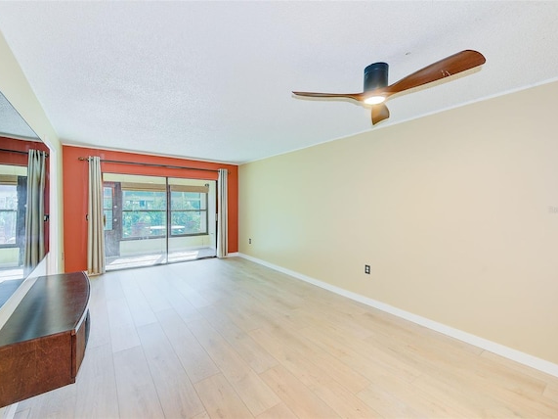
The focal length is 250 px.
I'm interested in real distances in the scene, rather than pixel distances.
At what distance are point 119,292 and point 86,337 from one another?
6.77ft

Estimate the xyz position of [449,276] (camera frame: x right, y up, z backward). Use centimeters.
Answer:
(180, -71, -269)

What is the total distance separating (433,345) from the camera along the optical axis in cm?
247

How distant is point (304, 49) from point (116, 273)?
489 centimetres

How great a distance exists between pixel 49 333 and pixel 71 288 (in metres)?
0.86

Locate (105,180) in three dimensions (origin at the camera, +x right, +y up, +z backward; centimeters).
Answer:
(-355, 59, -491)

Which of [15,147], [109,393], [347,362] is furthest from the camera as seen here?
[347,362]

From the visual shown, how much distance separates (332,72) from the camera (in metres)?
1.92

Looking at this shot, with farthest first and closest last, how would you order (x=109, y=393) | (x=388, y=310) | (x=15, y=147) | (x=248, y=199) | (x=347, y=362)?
(x=248, y=199) → (x=388, y=310) → (x=347, y=362) → (x=109, y=393) → (x=15, y=147)

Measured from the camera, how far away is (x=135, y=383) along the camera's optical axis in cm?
185

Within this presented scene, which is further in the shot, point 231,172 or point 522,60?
point 231,172

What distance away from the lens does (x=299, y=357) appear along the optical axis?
7.25ft

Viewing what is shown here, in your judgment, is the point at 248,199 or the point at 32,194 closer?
the point at 32,194

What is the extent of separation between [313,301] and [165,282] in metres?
2.48

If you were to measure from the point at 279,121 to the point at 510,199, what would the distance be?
242 cm

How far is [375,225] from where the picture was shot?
11.0ft

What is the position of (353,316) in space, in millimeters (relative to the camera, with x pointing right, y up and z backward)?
(893, -1297, -3032)

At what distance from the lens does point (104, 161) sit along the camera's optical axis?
4.52m

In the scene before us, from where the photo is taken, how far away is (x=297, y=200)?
4.58 metres

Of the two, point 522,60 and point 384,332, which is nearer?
point 522,60

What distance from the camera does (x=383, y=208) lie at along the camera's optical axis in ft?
10.7

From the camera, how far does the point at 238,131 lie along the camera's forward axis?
3.44 metres

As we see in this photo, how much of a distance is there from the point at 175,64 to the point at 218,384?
240cm
